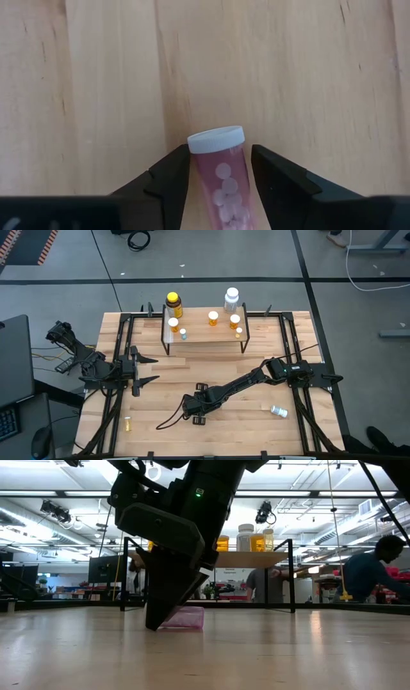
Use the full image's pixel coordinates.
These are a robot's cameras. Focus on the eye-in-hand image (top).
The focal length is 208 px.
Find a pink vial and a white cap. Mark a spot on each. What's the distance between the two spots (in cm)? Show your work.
Pink vial: pixel (221, 182), depth ≈ 9.8 cm
White cap: pixel (217, 140), depth ≈ 9.5 cm
Offset in the image plane ≈ 2.1 cm
Depth offset = 9.8 − 9.5 = 0.3 cm
Straight-line distance = √(offset in the image plane² + depth offset²) = √(2.1² + 0.3²) = 2.1 cm
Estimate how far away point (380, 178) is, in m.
0.12
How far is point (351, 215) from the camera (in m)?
0.04
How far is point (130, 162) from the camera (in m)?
0.11
